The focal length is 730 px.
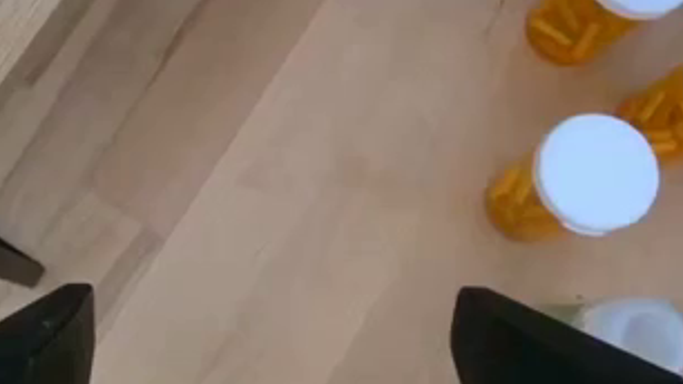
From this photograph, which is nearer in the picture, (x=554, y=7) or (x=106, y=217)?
(x=106, y=217)

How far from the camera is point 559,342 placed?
8.9 centimetres

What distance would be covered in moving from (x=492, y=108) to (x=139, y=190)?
0.167 m

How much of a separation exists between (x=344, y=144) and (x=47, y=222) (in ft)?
0.453

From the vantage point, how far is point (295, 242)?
1.057ft

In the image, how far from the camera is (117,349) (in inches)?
11.71

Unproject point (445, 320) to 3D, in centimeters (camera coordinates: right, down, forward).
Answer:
(4.3, 5.6, 32.8)

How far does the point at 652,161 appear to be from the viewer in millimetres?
287

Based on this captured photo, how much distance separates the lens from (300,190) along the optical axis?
0.328 m

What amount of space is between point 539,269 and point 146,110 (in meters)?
0.190

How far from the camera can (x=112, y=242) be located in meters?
0.306

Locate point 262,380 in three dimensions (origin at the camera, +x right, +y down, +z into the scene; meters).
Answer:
(-0.035, 0.081, 0.307)

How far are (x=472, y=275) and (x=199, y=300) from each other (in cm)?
12.1

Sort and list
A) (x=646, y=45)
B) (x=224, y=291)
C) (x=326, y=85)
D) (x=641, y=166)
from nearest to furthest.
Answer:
(x=641, y=166)
(x=224, y=291)
(x=326, y=85)
(x=646, y=45)

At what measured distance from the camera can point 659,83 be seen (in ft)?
1.132

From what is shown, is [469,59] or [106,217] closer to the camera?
[106,217]

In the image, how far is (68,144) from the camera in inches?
12.26

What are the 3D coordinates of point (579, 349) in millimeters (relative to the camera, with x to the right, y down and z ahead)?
(26, 18, 88)

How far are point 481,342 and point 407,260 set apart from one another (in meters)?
0.231

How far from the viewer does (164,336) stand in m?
0.303

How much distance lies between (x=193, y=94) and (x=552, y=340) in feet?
0.862

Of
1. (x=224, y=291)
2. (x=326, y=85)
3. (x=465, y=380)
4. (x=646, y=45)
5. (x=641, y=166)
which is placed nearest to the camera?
(x=465, y=380)
